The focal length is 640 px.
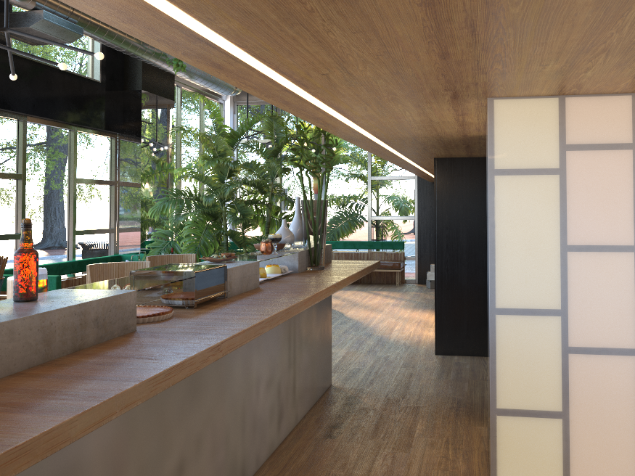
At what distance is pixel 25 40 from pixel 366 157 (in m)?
7.34

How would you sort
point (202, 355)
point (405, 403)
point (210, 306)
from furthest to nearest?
point (405, 403), point (210, 306), point (202, 355)

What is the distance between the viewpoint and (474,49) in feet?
6.70

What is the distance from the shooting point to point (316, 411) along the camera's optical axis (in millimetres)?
4922

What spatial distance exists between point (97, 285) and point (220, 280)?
722mm

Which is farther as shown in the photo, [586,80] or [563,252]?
[563,252]

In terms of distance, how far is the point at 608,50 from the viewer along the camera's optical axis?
2023 millimetres

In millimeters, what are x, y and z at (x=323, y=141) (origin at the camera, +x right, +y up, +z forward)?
(119, 1996, 13288)

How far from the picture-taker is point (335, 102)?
10.3 feet

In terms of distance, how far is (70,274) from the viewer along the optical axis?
8.70m

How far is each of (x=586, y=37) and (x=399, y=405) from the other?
3647 millimetres

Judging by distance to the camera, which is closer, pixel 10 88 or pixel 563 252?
pixel 563 252

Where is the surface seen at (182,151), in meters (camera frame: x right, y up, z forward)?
(-2.46, 1.60, 11.93)

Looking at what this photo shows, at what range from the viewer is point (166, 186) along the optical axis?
1047cm

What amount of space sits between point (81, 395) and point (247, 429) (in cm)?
213

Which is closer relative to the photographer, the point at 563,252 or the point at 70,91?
the point at 563,252

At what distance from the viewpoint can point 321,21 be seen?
69.2 inches

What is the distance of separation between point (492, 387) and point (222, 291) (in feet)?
4.58

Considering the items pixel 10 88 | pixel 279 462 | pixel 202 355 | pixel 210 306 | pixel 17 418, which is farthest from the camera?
pixel 10 88

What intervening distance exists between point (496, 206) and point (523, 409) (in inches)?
37.2

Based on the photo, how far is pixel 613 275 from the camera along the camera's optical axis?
285 centimetres

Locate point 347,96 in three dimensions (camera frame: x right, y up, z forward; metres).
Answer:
(0.14, 0.66, 2.95)

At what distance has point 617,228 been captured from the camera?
2.83 m
